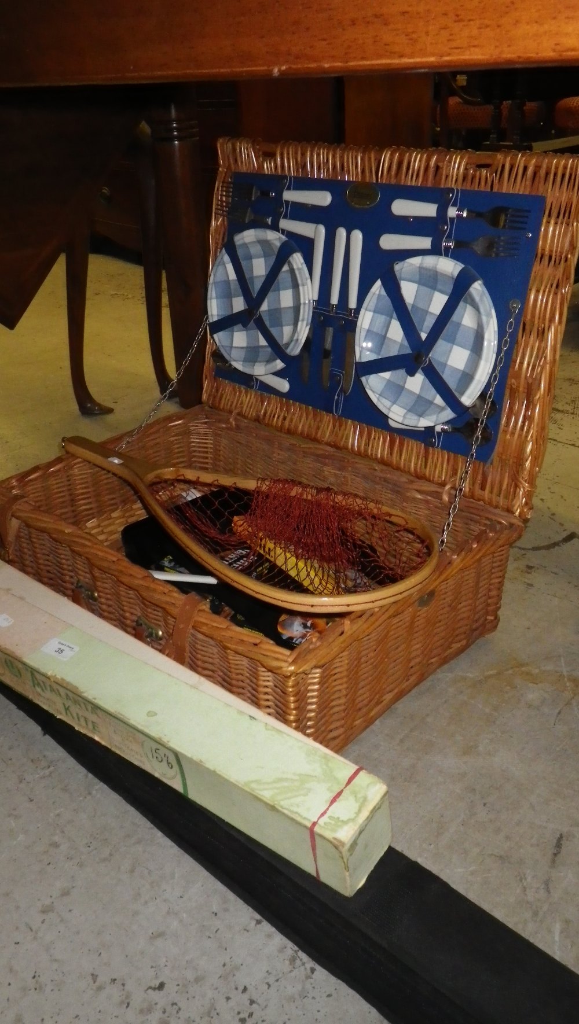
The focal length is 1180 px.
[request] Checking: how far is the white-handled knife at (351, 307) from my camera right now? (in m) Roughly is fine.
[reply] 1.2
[request] The blue checked plate at (446, 354) or the turned wooden leg at (182, 227): which one is nearer the camera?
[reply] blue checked plate
[request] Check whether the width of the blue checked plate at (446, 354) is under 0.26 m. Write 1 for yes and 0 for no.
[reply] 1
[request] Range to the metal chain at (482, 424)? (in m) Roughly is fine.
[reply] 1.2
[request] How far back from the lens is the red mesh netting at (297, 534)? (in m) Roughly is fine.
[reply] 1.2
